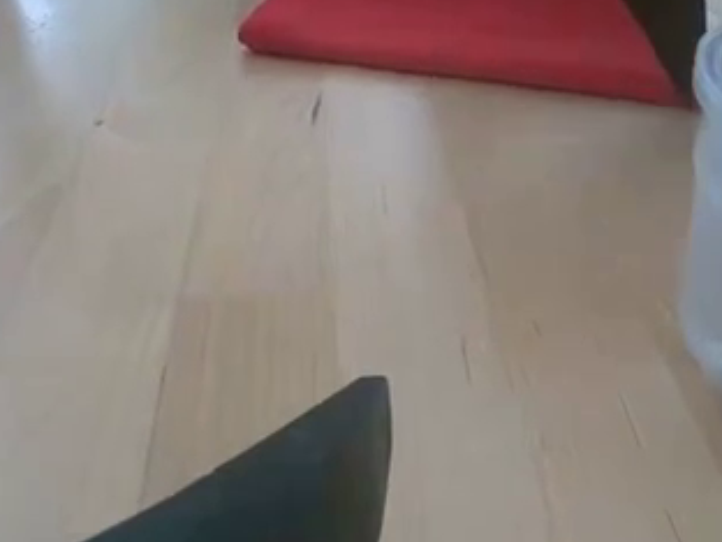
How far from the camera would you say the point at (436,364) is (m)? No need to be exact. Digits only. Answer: 0.22
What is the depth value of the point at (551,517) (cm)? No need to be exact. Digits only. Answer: 18
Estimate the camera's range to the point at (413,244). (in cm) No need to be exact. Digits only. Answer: 27
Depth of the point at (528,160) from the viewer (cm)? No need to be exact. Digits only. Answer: 31
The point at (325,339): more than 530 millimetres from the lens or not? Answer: no
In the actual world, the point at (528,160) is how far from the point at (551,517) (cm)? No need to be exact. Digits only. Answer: 17
